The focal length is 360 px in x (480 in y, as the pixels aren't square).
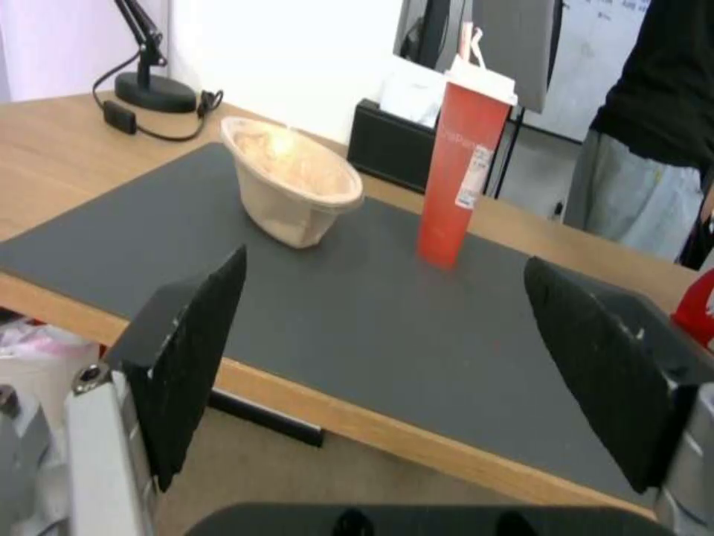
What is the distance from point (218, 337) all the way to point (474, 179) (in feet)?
1.269

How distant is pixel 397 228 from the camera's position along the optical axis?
1.772 feet

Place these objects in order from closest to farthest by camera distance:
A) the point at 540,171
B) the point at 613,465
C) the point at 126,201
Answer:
the point at 613,465 → the point at 126,201 → the point at 540,171

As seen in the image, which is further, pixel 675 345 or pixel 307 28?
pixel 307 28

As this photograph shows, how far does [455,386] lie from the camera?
305 mm

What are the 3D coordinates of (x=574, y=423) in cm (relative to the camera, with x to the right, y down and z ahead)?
(18.8, 10.1, 30.7)

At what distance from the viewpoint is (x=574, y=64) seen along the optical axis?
9.019 ft

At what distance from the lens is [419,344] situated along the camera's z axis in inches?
13.29

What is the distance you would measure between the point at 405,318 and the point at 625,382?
0.907 ft

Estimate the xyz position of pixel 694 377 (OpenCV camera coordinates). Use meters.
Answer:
(0.071, 0.018, 0.075)

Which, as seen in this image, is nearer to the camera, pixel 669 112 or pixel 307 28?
pixel 307 28

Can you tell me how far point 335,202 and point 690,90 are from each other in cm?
128.7

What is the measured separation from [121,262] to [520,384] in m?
0.367

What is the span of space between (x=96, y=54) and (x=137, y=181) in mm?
677

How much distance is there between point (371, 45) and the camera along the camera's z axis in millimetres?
814

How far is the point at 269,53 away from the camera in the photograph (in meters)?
0.852

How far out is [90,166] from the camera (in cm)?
43.7

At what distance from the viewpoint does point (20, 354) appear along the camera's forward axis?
799 millimetres

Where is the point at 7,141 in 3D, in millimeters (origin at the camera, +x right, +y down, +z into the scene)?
(-421, -114, 431)

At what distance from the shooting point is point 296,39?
83.4 centimetres

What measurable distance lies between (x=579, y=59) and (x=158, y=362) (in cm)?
340.4

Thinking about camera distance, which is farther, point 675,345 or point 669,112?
point 669,112

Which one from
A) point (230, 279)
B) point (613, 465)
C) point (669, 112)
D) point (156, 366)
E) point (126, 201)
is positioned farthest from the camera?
point (669, 112)
